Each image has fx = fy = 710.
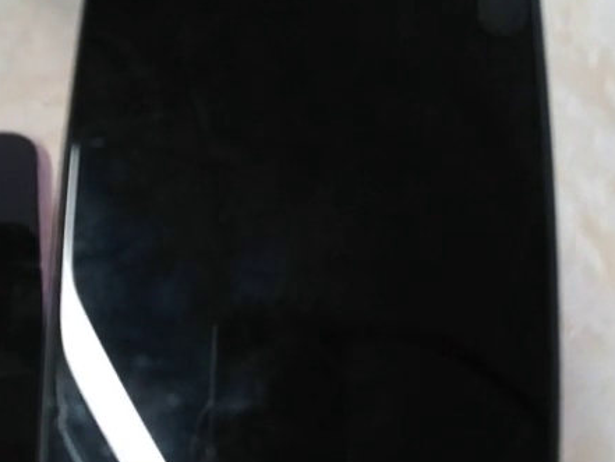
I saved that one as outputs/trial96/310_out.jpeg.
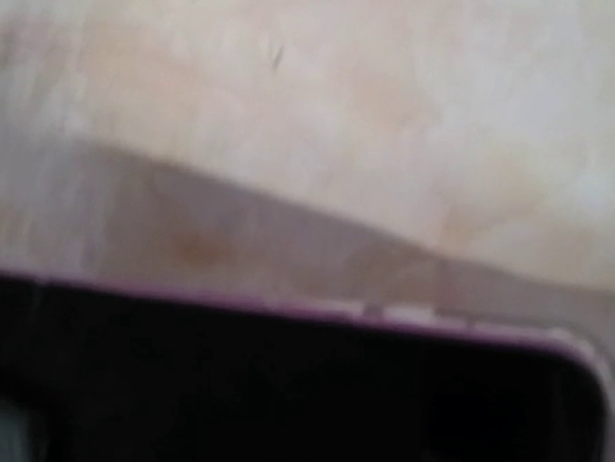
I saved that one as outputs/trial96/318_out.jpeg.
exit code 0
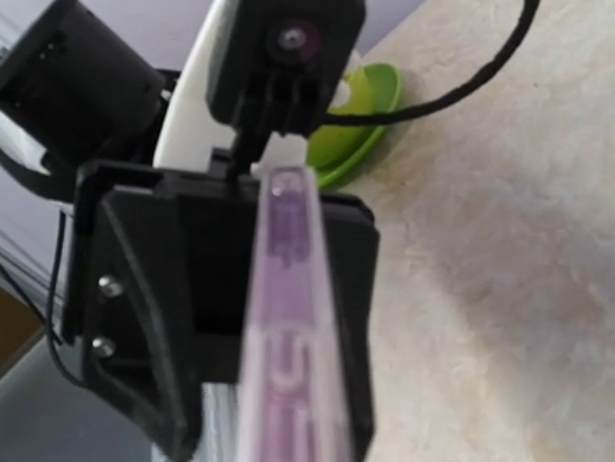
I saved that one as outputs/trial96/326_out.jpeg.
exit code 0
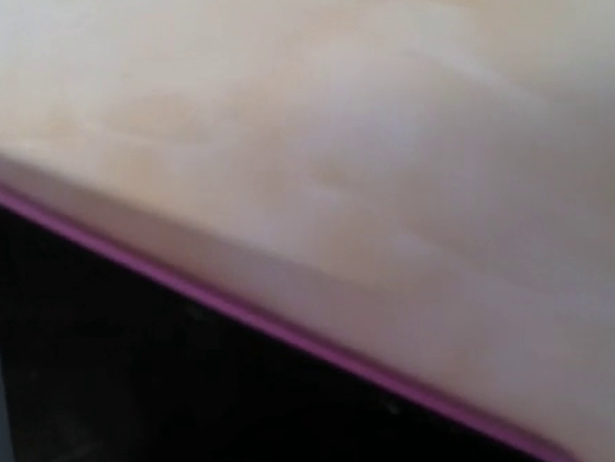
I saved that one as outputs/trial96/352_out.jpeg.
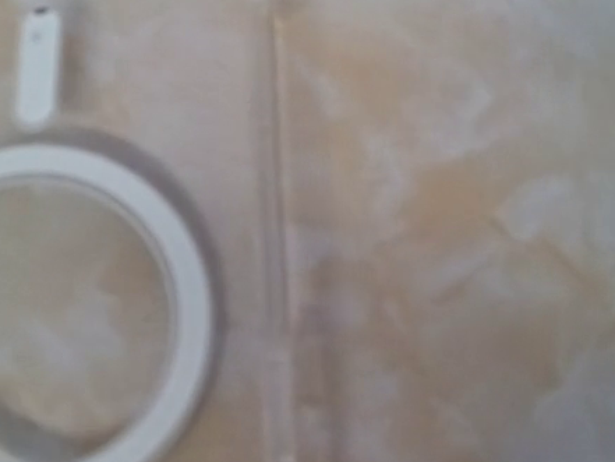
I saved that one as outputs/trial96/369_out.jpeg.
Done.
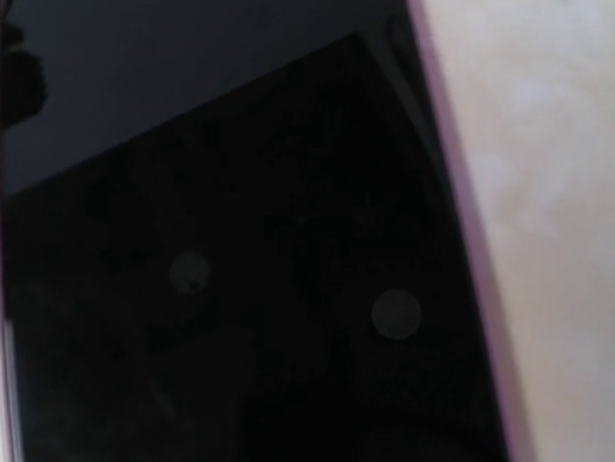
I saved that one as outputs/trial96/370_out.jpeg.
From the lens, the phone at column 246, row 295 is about 4.2 in away.
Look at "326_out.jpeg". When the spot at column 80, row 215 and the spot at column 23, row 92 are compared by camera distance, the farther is the spot at column 23, row 92.
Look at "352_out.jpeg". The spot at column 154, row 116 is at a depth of 4.2 in.
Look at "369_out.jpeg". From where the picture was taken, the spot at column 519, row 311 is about 4.1 in away.
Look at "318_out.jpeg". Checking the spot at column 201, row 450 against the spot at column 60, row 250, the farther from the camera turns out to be the spot at column 60, row 250.
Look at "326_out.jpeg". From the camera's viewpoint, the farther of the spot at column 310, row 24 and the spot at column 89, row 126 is the spot at column 89, row 126.
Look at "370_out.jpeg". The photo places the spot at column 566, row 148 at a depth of 4.7 in.
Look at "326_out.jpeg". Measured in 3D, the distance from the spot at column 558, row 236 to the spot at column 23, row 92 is 11.0 in.
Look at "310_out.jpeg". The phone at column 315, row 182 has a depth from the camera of 3.8 in.
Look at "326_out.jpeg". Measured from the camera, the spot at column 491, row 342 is 14.3 in away.
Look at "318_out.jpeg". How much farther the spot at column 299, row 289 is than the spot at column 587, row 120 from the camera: 1.1 in.
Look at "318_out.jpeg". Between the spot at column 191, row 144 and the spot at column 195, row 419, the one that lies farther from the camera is the spot at column 191, row 144.
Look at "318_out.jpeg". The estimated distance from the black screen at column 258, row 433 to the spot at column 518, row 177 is 2.4 in.
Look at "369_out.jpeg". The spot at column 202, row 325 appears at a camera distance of 4.2 in.
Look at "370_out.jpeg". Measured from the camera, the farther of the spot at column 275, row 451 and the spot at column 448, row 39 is the spot at column 448, row 39.
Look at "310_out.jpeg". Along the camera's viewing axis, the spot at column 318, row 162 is 3.8 in out.
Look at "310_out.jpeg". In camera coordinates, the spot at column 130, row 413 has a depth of 3.6 in.
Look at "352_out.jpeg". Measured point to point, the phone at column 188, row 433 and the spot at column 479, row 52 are 2.7 in apart.
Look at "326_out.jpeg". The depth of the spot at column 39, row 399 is 29.3 in.
